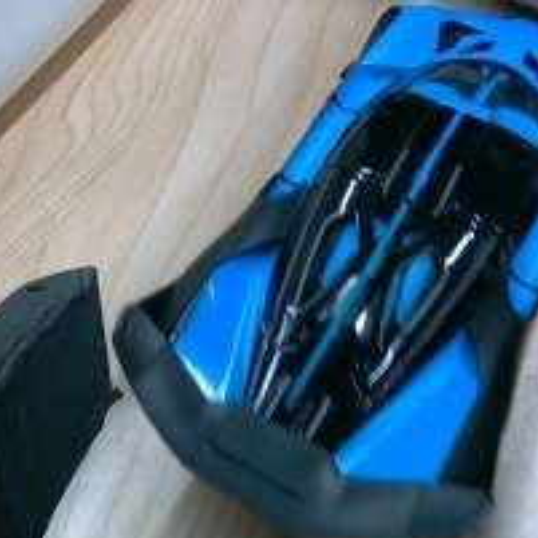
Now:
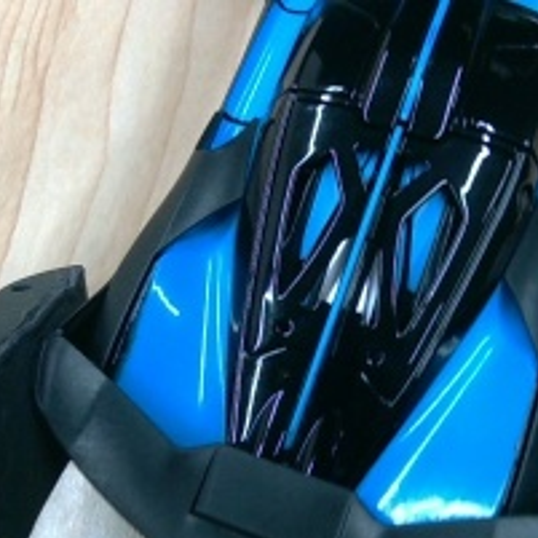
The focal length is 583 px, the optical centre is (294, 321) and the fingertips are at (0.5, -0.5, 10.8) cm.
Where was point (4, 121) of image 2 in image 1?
[176, 86]
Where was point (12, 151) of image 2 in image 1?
[179, 108]
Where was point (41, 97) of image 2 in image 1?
[205, 73]
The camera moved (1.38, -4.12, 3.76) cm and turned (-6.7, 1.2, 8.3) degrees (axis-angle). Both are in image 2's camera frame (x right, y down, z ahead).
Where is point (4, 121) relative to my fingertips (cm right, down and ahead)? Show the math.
Same point in image 1: (176, 86)
Lens distortion: small
With the camera's turn undone = (176, 86) rotated by (6.7, -1.2, -8.3) degrees = (117, 23)
Parallax in x = 117 − 4 = 113 px
Pixels from centre = 117 − 294 = -177 px
Depth = (focal length × move right − pixels from centre × move ahead) / parallax = (583 × 1.38 − (-177) × 3.76) / 113 = (804.54 − (-665.52)) / 113 = 1470.06 / 113 = 13.0 cm
Right of the camera = (x − centre x) × depth / focal length = (4 − 294) × 13.0 / 583 = -6.5 cm
Down from the camera = (y − centre y) × depth / focal length = (121 − 321) × 13.0 / 583 = -4.5 cm
From the fingertips = (right, down, depth) − fingertips = (-6.5, -4.5, 13.0) − (0.5, -0.5, 10.8) = (-7.0, -4.0, 2.2) cm
Between the fingers? no
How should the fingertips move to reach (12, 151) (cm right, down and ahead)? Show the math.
Same point in image 1: (179, 108)
Lens distortion: small
With the camera's turn undone = (179, 108) rotated by (6.7, -1.2, -8.3) degrees = (124, 47)
Parallax in x = 124 − 12 = 112 px
Pixels from centre = 124 − 294 = -170 px
Depth = (focal length × move right − pixels from centre × move ahead) / parallax = (583 × 1.38 − (-170) × 3.76) / 112 = (804.54 − (-639.2)) / 112 = 1443.74 / 112 = 12.9 cm
Right of the camera = (x − centre x) × depth / focal length = (12 − 294) × 12.9 / 583 = -6.2 cm
Down from the camera = (y − centre y) × depth / focal length = (151 − 321) × 12.9 / 583 = -3.8 cm
From the fingertips = (right, down, depth) − fingertips = (-6.2, -3.8, 12.9) − (0.5, -0.5, 10.8) = (-6.7, -3.3, 2.1) cm
Between the fingers? no
